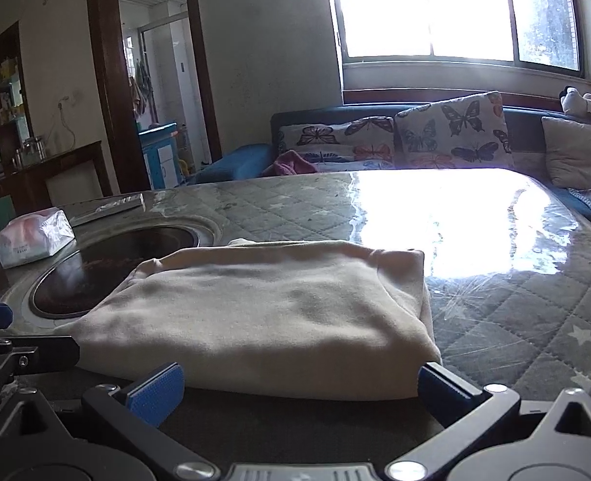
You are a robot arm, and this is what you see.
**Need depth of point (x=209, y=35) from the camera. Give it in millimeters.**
Looks like 1942 mm.

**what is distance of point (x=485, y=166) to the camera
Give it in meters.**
Looks like 1.675 m.

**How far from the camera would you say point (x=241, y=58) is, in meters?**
Approximately 1.988 m.

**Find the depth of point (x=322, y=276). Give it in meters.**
It's roughly 0.264 m from the lens.

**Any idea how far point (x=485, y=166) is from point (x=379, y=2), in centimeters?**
About 164.6 cm apart.

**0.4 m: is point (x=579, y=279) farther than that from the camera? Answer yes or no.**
no

